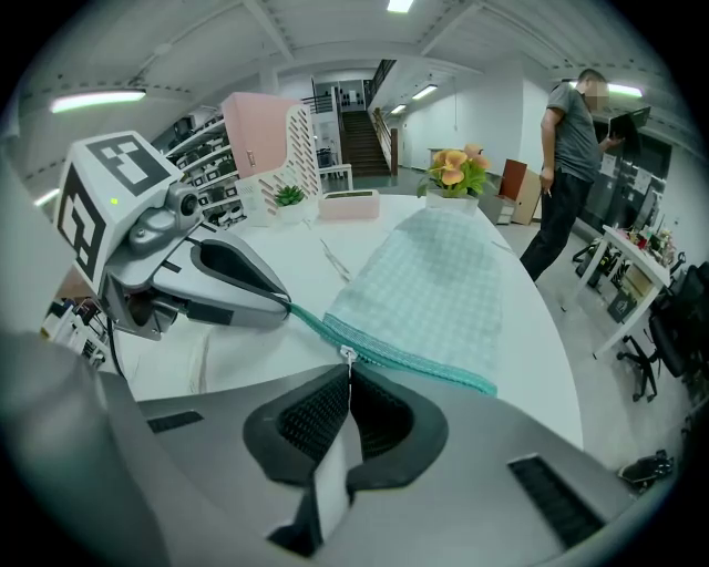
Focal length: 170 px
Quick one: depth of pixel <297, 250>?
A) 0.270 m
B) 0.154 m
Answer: A)
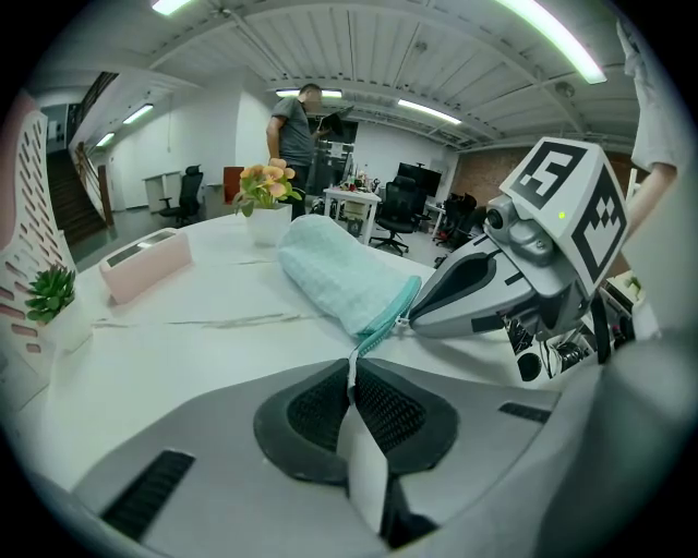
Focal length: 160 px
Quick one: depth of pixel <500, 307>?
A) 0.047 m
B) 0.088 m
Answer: B)
